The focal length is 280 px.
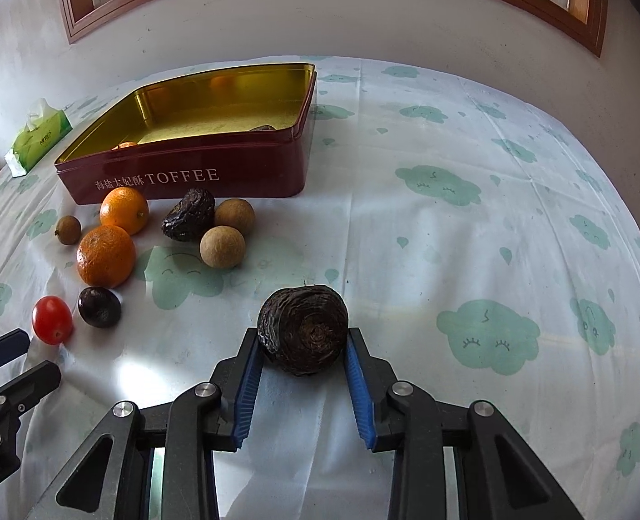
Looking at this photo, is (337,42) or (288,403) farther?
(337,42)

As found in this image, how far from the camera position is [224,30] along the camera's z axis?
1.577ft

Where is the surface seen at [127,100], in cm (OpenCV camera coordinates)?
(-23.8, -20.4, 24.7)

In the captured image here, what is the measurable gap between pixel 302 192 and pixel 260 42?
1.900 feet

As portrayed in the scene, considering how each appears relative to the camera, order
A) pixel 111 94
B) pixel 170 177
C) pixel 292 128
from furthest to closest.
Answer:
1. pixel 111 94
2. pixel 170 177
3. pixel 292 128

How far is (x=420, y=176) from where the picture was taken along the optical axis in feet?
0.681

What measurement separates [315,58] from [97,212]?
437 mm

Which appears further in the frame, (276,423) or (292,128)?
(292,128)

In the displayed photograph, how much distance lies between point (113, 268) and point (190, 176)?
83mm

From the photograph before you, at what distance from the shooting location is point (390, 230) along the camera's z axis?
172 millimetres

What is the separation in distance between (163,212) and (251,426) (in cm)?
16.0

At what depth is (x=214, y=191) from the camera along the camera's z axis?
18.7 centimetres

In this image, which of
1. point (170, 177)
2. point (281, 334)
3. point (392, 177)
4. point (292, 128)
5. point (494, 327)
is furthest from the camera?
point (392, 177)

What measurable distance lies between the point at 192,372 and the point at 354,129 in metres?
0.245

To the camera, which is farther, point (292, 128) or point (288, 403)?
point (292, 128)

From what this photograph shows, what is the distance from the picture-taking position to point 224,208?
0.503 ft

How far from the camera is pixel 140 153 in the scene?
0.156 metres

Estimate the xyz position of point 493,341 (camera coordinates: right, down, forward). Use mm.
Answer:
(96, 44, 128)

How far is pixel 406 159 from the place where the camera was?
0.727 feet

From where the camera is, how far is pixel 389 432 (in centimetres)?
6.4

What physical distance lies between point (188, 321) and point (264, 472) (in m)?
0.085

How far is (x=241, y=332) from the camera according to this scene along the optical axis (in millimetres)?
131

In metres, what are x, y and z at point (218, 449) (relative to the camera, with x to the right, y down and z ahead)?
(-0.028, 0.053, 0.061)
